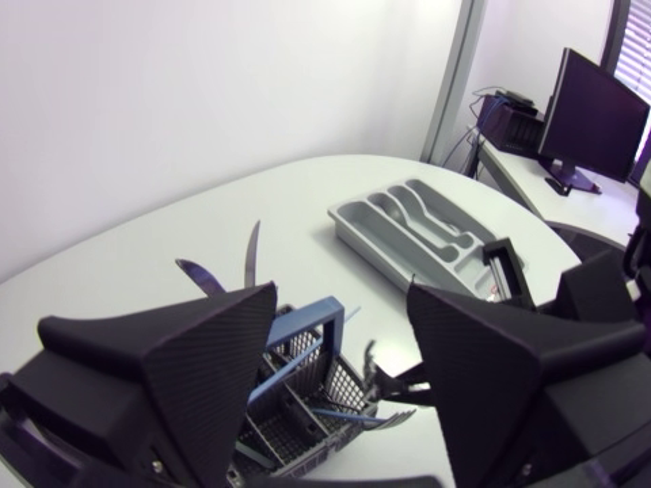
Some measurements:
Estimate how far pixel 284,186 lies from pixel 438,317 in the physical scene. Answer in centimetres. 67.8cm
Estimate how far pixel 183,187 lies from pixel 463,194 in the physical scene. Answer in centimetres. 73.9cm
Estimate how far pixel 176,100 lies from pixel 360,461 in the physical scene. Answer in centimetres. 68.4cm
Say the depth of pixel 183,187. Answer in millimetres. 656mm
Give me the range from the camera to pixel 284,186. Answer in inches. 28.6in
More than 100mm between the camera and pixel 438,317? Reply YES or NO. NO
